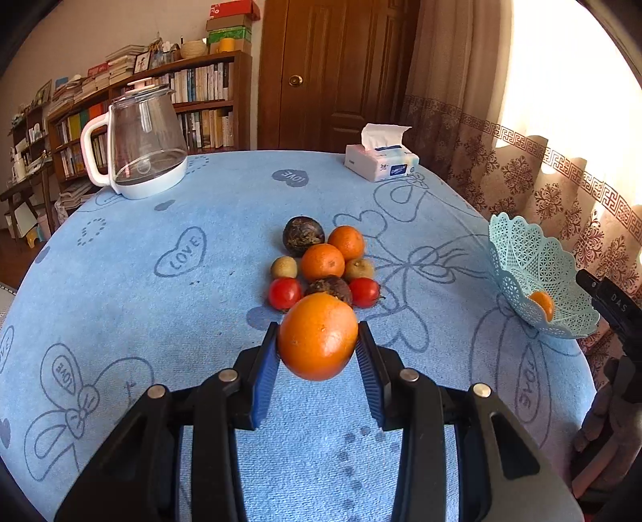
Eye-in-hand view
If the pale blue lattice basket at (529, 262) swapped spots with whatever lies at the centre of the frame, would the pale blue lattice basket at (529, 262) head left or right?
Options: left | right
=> left
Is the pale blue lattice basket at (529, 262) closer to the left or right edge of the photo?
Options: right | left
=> right
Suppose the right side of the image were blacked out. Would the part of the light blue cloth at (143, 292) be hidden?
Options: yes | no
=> no
